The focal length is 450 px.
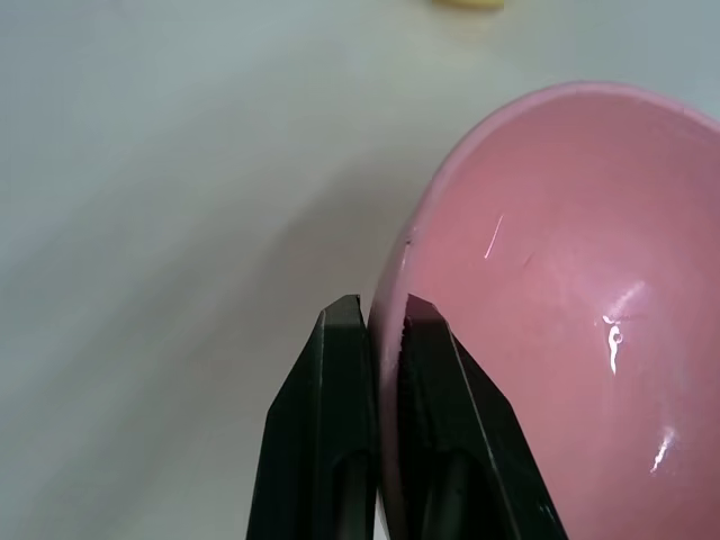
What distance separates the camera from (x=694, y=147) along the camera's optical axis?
109 millimetres

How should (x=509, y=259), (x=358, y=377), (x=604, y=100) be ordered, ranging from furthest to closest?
(x=509, y=259), (x=604, y=100), (x=358, y=377)

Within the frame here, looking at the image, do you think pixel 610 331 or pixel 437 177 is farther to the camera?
pixel 610 331

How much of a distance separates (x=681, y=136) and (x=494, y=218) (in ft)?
0.154

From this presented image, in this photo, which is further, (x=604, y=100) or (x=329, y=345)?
(x=604, y=100)

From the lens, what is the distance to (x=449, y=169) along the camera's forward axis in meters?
0.077

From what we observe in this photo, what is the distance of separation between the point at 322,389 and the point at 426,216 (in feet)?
0.110

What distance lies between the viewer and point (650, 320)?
14.5 cm

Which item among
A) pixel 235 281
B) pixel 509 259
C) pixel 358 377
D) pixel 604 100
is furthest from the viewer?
pixel 235 281

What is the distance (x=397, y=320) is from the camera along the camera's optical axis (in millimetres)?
71

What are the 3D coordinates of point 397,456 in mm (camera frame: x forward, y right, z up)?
(67, 7, -28)

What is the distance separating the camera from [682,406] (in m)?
0.144

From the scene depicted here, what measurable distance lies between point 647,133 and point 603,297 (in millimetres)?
57

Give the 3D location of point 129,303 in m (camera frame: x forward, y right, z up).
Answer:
(0.169, -0.086, -0.013)

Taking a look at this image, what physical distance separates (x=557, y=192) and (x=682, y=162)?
3.1 centimetres

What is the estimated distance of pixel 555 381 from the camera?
14.0 centimetres

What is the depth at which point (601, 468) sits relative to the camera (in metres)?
0.141

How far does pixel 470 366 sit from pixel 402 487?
21 mm

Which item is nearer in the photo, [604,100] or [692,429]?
[604,100]

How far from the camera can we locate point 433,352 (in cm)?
6.8

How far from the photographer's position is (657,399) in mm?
145

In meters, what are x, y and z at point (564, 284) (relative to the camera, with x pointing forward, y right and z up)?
(0.139, 0.066, -0.005)
